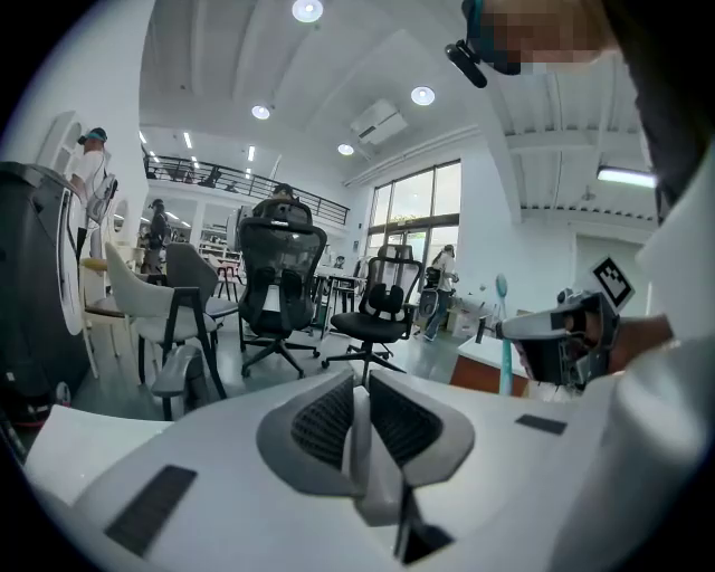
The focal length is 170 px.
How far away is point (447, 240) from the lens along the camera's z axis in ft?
12.432

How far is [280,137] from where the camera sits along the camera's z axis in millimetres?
4478

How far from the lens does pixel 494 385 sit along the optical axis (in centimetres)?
66.2

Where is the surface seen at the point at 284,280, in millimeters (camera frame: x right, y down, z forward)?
(-445, -27, 981)

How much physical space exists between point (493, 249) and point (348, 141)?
5.567 meters

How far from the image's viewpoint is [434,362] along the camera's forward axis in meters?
1.679

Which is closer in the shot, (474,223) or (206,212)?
(474,223)

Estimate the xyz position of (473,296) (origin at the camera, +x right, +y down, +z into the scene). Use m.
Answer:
(2.295, 0.223, 2.951)

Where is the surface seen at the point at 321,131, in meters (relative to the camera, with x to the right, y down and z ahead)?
(-1.225, -5.266, 4.488)

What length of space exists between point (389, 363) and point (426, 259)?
352.5 centimetres

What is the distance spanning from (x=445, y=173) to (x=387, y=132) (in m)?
2.054

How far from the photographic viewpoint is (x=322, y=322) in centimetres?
208.4

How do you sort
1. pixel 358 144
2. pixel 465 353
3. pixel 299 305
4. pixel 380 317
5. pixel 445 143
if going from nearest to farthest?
1. pixel 465 353
2. pixel 299 305
3. pixel 380 317
4. pixel 445 143
5. pixel 358 144

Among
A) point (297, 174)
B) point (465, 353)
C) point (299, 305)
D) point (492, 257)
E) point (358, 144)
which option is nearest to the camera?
point (465, 353)

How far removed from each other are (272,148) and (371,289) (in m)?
6.475

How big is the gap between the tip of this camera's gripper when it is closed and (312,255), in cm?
92.8

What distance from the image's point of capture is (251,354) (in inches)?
47.80

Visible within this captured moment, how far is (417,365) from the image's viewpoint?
155.3cm

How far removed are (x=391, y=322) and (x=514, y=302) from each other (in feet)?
8.929

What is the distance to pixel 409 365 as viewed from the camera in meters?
1.539

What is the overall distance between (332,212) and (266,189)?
2525 mm

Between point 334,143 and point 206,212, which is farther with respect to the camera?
point 334,143

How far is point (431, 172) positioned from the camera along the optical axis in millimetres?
4190

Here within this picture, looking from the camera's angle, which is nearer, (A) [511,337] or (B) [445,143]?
(A) [511,337]

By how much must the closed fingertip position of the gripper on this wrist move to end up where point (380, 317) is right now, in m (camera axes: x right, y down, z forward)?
(0.208, 0.249, 1.431)

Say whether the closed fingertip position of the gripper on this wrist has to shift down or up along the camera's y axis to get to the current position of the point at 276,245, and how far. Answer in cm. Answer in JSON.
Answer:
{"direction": "up", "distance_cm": 28.7}

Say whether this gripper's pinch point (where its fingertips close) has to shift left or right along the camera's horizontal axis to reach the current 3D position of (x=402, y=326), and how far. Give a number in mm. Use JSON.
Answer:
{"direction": "right", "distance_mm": 357}
